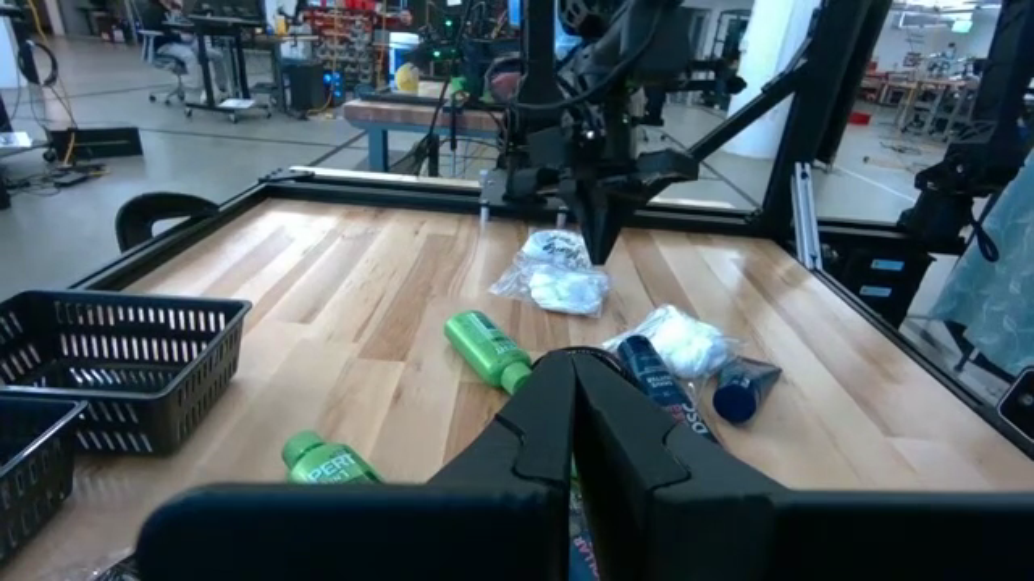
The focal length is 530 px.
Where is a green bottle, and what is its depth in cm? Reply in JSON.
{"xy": [501, 362], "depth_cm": 37.8}
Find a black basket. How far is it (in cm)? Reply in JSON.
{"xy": [134, 354], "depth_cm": 37.1}
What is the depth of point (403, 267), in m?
0.573
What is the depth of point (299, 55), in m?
4.114
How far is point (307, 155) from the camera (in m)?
3.653
